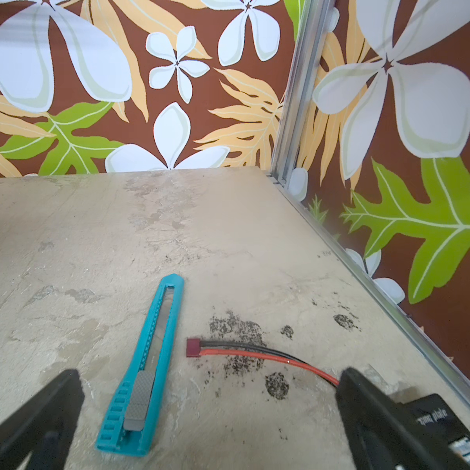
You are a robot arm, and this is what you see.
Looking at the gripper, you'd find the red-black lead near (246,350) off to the right in this shot.
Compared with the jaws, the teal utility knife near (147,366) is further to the left in the image.
